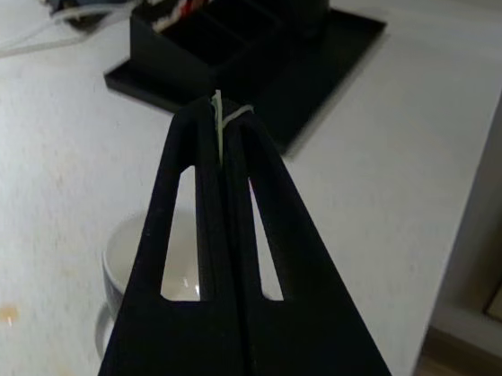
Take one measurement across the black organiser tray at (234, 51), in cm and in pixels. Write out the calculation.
Real size: about 26.1 cm
Edges: (132, 14), (336, 88)
Size in the image = sqrt((336 - 132)^2 + (88 - 14)^2) = 217 px
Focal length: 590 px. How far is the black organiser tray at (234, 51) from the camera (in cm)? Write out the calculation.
Distance from the camera = focal length * real size / size in the image = 590 * 26.1 / 217 = 71.0 cm
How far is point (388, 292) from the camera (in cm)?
48.0
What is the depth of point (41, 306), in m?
0.462
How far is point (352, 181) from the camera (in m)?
0.588
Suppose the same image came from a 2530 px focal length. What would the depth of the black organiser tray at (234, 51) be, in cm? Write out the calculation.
Distance from the camera = focal length * real size / size in the image = 2530 * 26.1 / 217 = 304.3 cm
